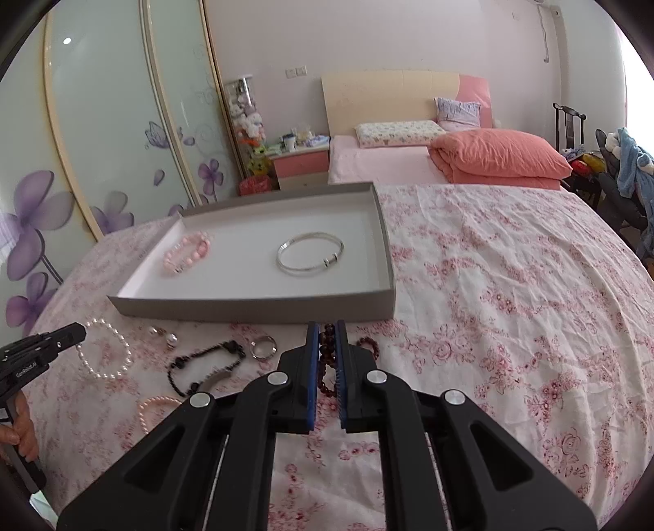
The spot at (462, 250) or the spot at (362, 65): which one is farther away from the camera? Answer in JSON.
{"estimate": "spot at (362, 65)"}

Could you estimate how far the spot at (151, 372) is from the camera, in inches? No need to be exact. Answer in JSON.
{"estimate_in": 7}

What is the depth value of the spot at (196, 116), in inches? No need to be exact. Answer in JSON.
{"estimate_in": 57}

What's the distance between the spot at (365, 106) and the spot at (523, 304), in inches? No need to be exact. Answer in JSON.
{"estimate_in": 82}

